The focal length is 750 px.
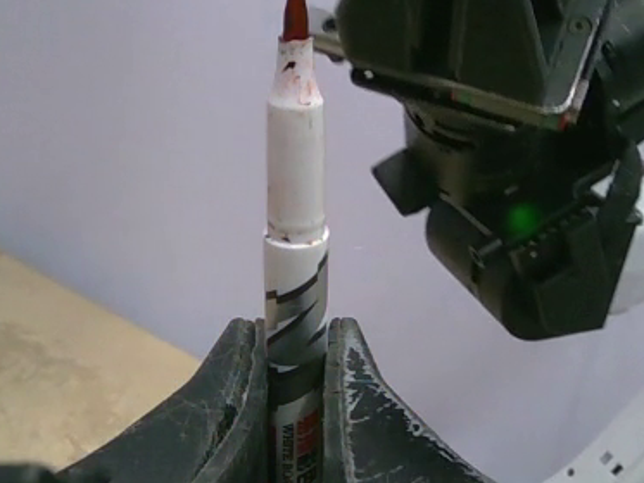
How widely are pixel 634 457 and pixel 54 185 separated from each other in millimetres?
621

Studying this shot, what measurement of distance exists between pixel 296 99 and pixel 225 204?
68.3cm

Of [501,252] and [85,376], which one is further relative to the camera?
[85,376]

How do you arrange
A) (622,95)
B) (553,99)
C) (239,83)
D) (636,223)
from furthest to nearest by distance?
1. (239,83)
2. (636,223)
3. (622,95)
4. (553,99)

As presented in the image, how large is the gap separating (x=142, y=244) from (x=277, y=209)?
719 millimetres

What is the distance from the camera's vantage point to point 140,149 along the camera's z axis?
775 mm

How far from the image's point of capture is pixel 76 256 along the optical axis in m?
0.816

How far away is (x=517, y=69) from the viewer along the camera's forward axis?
0.167 m

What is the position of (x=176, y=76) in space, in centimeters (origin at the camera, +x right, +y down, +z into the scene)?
(-14.7, -16.7, 75.0)

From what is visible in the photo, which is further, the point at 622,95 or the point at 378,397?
the point at 622,95

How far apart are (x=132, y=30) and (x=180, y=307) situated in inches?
11.60

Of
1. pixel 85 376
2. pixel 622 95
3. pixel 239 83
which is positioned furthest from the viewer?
pixel 239 83

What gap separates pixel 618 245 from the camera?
0.299 meters

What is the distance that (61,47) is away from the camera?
2.505 feet

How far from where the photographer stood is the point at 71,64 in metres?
0.766

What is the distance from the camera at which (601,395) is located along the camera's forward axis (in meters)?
0.775

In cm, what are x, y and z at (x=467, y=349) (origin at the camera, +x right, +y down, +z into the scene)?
(15.2, 11.3, 78.3)

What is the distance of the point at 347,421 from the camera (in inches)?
3.61

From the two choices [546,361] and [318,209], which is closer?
[318,209]

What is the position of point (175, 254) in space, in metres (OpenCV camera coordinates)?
(-0.156, 0.013, 0.797)

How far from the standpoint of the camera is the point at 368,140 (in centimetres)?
73.3

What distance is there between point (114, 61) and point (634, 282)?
58.9 cm

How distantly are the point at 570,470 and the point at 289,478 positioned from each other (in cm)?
42.4
